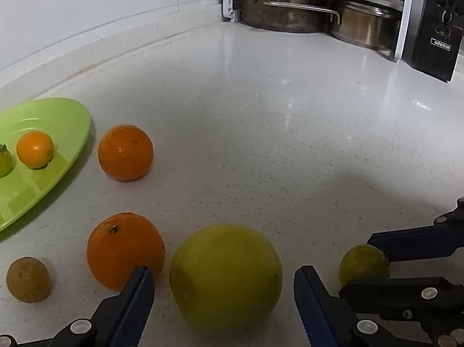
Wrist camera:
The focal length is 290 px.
If this image had been mistakenly mirrored left-to-right, on which side of the large yellow-green fruit seen at x=226, y=271 would the brown fruit seen at x=28, y=279 appear, right or left? Answer: right
If a robot sorting these two by position mixed up its rule and ordered them left-to-right instead of right-to-left, which comes first, the large yellow-green fruit seen at x=226, y=271 or the brown fruit seen at x=28, y=279? Answer: the brown fruit
